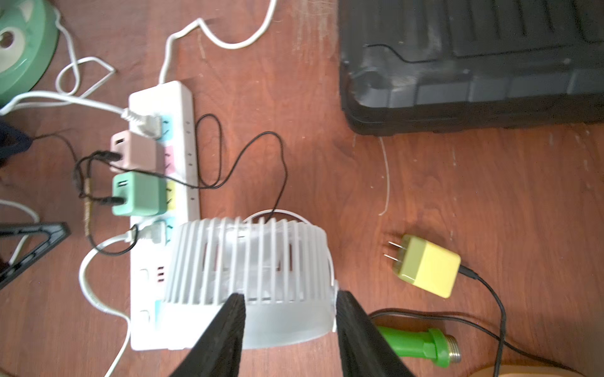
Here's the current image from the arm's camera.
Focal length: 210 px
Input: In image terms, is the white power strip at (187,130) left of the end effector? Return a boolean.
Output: True
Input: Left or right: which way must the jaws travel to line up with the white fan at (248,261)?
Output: Left
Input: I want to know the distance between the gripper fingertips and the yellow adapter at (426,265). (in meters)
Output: 0.148 m
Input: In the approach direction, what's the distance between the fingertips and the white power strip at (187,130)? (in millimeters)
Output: 207 mm
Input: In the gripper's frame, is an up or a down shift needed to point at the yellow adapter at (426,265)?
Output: Down
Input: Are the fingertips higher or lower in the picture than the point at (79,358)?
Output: Higher
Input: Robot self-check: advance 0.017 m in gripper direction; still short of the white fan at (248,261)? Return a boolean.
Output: True
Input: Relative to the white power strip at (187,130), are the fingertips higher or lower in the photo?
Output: Lower
